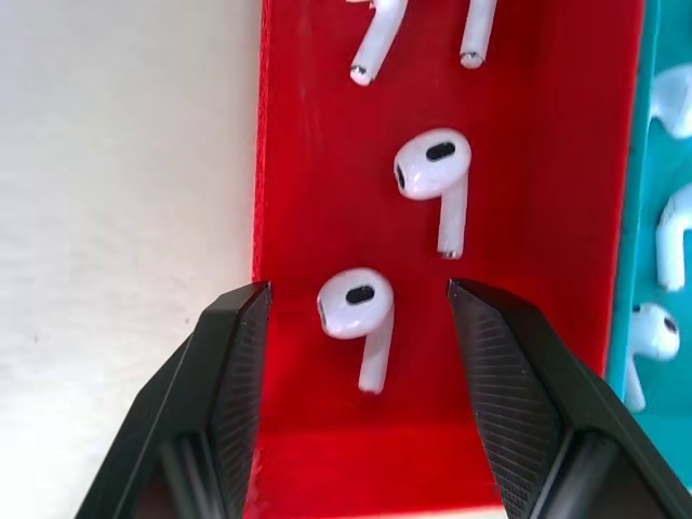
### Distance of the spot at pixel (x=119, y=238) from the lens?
I'd estimate 11.4 centimetres.

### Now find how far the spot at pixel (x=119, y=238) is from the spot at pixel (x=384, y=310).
About 7.4 centimetres apart.

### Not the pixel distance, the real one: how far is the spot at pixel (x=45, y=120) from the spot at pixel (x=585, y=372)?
The distance is about 13.4 centimetres.

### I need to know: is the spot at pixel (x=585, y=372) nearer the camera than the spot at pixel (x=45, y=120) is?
yep

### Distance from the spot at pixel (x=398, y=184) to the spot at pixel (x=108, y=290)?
roughly 8.5 centimetres

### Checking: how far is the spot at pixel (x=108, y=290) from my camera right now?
11.5 centimetres from the camera.

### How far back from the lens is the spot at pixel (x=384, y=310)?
Estimated at 11.1 centimetres.

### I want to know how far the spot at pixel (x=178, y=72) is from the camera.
That's 11.3 centimetres.

